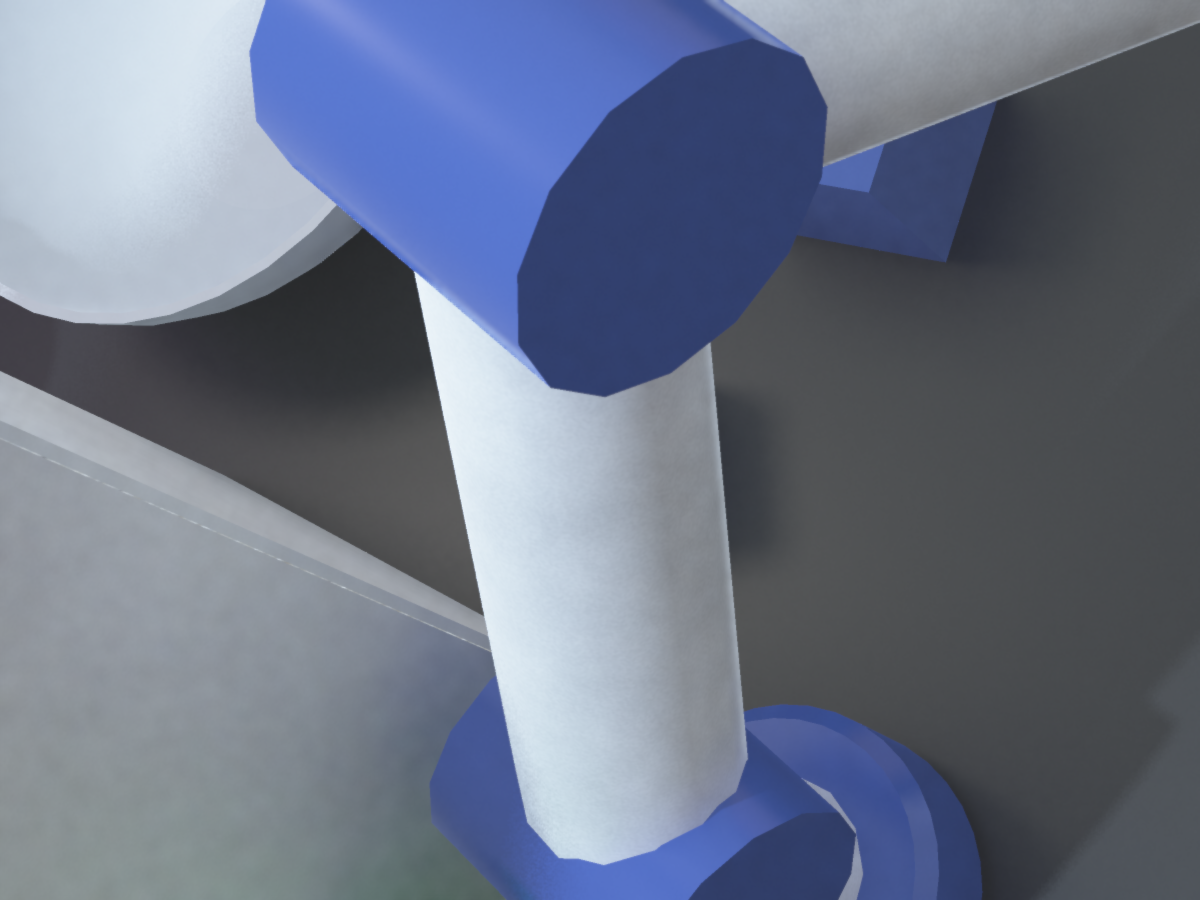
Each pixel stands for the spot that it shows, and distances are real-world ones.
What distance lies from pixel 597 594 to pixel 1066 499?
21.3 cm

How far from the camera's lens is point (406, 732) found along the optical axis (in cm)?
61.8

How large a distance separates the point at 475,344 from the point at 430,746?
7.83 inches

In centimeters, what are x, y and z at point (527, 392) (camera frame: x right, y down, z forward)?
(-1.1, -0.9, 45.0)

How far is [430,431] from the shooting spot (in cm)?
76.5

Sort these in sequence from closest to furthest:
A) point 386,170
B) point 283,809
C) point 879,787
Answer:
point 386,170, point 283,809, point 879,787

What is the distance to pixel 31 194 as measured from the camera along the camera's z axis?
817mm

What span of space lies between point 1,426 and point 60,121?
35.5cm

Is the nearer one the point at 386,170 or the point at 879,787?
the point at 386,170

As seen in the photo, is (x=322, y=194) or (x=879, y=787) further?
(x=322, y=194)

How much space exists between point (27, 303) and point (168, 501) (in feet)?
0.809

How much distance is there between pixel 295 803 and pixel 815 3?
236 mm

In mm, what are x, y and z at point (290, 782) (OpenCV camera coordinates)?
(-64, 69, 592)

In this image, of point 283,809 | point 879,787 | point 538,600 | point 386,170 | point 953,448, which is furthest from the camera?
point 953,448

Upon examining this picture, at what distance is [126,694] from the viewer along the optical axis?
0.541 m

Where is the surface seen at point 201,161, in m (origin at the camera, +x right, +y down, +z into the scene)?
(-0.116, -0.084, 0.825)

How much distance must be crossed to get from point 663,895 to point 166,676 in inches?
4.13

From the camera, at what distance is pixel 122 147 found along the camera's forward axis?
833 mm

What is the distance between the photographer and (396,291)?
0.783 meters

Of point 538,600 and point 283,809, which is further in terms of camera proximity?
point 283,809

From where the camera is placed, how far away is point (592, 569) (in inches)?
19.11

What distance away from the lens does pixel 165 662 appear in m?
0.546

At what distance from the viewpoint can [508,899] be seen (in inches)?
23.03
